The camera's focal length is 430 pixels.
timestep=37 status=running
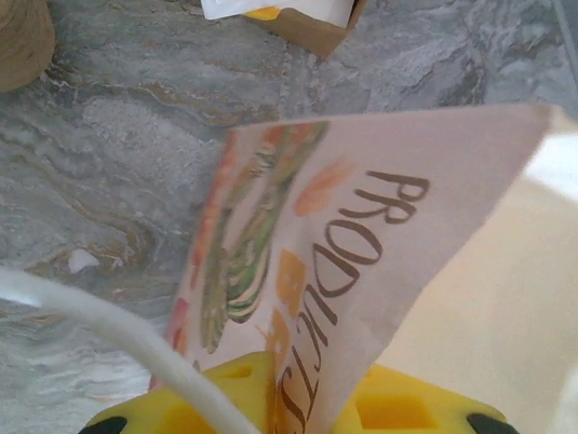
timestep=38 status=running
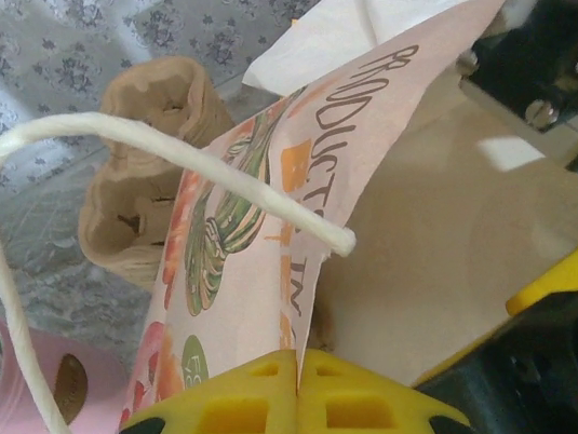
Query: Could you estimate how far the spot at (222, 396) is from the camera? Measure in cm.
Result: 7.1 cm
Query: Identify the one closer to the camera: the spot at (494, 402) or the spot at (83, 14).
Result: The spot at (494, 402)
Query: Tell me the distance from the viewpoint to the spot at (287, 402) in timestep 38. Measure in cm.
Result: 6.8 cm
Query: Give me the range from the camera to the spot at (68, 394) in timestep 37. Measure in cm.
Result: 33.0 cm
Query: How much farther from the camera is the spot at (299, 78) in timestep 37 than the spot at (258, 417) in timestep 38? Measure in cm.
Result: 33.0 cm
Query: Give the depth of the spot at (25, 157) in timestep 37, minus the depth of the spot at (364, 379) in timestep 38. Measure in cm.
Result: 25.1 cm
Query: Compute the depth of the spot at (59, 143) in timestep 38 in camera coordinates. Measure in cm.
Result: 56.6 cm
